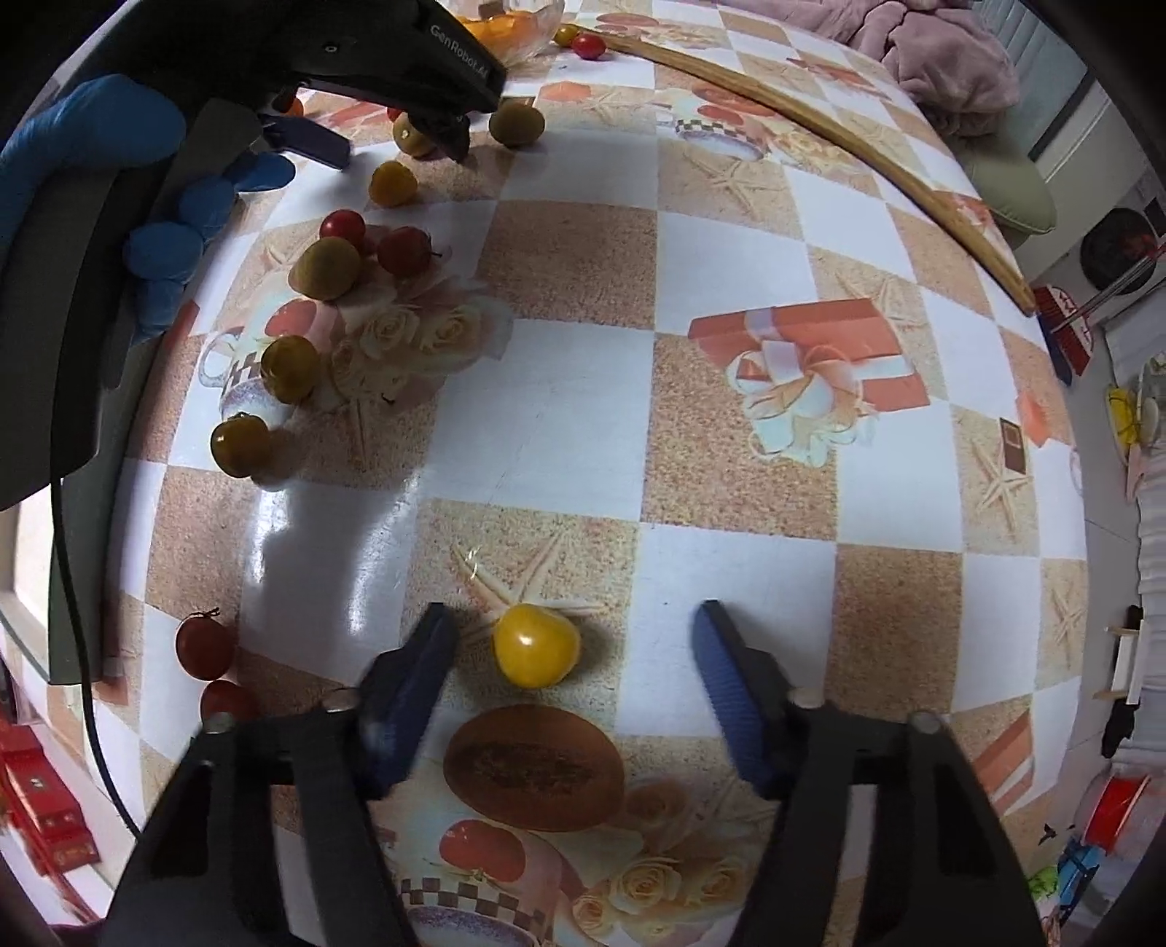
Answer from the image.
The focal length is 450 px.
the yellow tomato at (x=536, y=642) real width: 2.2 centimeters
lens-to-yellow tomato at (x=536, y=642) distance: 10.4 centimeters
